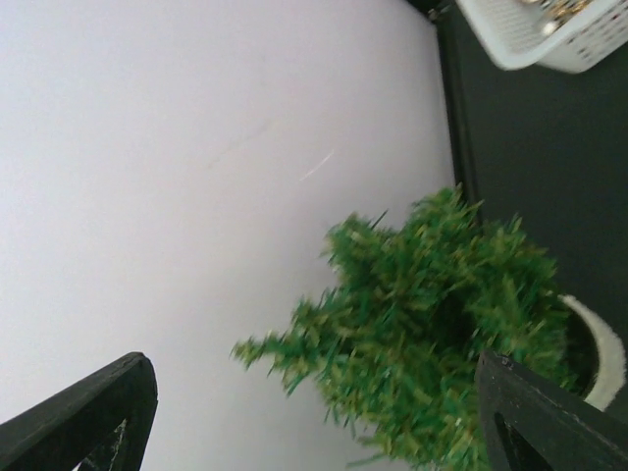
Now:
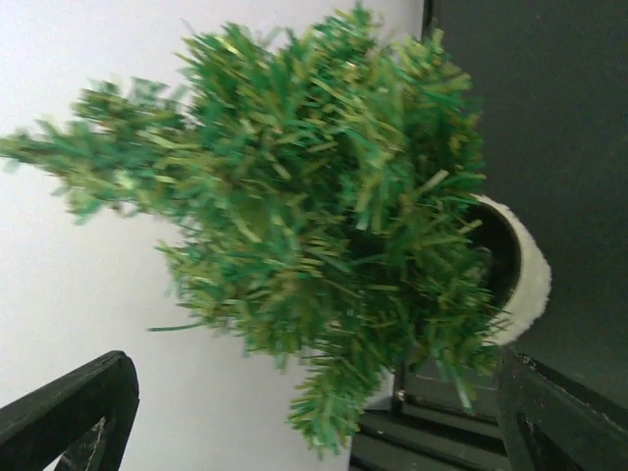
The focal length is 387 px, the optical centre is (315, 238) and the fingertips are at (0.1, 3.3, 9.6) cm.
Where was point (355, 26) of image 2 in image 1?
[446, 208]
